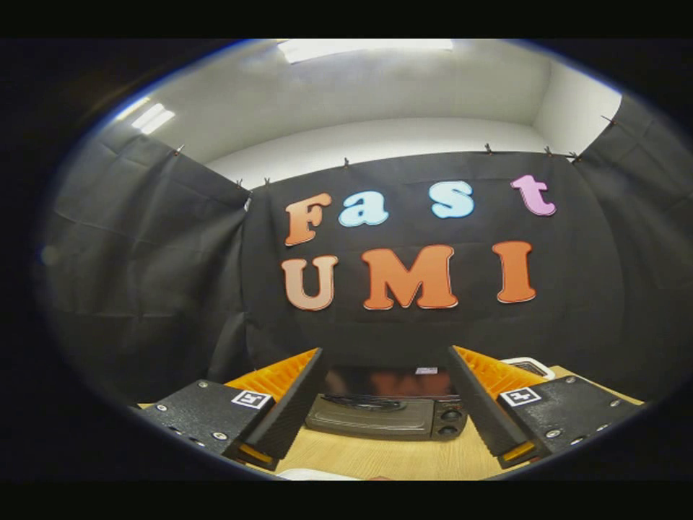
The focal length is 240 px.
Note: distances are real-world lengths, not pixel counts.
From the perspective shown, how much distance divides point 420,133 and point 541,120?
1.46m

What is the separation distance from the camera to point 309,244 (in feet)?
3.61

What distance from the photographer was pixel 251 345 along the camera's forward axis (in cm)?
107.8

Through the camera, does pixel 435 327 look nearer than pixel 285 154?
Yes

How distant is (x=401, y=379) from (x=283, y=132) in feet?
8.80

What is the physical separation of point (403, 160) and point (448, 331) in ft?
2.96

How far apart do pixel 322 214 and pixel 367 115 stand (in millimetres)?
1669

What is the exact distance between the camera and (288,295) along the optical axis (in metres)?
1.09

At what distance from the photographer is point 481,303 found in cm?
74.9

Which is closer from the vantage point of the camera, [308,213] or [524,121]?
[308,213]

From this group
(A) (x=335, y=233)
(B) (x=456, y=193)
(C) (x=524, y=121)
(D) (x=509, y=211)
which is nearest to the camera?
(D) (x=509, y=211)

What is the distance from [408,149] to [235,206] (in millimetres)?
1492

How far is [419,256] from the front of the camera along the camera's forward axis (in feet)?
2.90

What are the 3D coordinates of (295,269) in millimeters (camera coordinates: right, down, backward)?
(-243, 51, -1101)

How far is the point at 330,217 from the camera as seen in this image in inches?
42.95

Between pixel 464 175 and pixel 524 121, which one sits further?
pixel 524 121

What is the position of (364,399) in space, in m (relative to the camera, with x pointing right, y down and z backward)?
(0.019, 0.270, -0.337)

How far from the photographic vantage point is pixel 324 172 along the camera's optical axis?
1.18m

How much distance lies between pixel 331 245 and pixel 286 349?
1.996 feet

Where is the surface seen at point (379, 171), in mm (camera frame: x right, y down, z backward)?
(142, -489, -1056)

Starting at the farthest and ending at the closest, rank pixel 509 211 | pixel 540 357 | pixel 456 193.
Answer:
pixel 456 193
pixel 509 211
pixel 540 357

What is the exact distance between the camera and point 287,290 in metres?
1.09

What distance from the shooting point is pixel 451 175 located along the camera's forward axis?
0.91m
